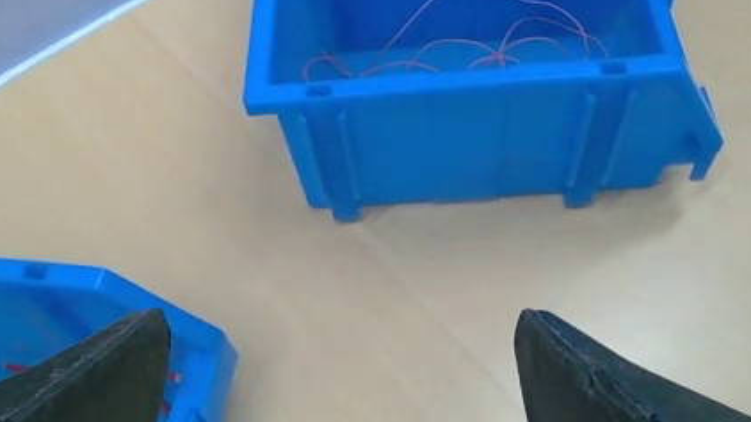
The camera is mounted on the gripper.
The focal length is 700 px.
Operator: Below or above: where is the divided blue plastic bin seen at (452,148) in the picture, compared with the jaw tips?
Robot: above
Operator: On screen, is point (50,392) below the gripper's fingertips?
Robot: yes
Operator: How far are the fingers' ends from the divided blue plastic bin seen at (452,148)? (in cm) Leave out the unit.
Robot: 23.2
